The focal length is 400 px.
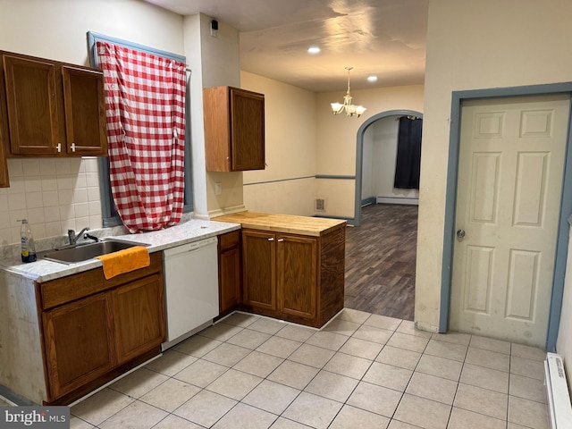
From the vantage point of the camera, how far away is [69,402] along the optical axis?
2.38m

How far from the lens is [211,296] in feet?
10.8

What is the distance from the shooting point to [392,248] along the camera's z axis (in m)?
6.22

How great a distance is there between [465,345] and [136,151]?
9.82ft

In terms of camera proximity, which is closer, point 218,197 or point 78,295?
point 78,295

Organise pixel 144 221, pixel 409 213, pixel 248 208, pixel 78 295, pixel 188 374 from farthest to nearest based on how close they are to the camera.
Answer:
pixel 409 213 → pixel 248 208 → pixel 144 221 → pixel 188 374 → pixel 78 295

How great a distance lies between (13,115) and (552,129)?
3.46 m

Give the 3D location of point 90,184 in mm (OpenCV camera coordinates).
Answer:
(-1426, -219, 2906)

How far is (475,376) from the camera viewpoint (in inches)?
106

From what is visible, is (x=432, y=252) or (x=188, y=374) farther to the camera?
(x=432, y=252)

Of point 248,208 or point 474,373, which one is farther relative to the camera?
point 248,208

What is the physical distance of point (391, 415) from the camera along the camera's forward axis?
2285mm

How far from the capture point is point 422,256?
3311 millimetres

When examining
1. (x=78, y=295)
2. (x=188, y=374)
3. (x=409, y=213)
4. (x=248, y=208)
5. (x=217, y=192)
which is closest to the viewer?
(x=78, y=295)

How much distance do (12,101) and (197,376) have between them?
6.58ft

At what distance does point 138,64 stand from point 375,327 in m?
2.89

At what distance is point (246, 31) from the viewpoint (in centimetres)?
400

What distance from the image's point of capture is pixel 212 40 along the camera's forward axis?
3648mm

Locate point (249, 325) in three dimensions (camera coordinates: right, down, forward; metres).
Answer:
(-0.32, 0.97, 3.47)

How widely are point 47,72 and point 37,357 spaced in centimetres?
163

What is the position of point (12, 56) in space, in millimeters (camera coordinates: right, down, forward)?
(-1492, -859, 2168)

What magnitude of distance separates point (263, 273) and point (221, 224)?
57cm

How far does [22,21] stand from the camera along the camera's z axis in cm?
242
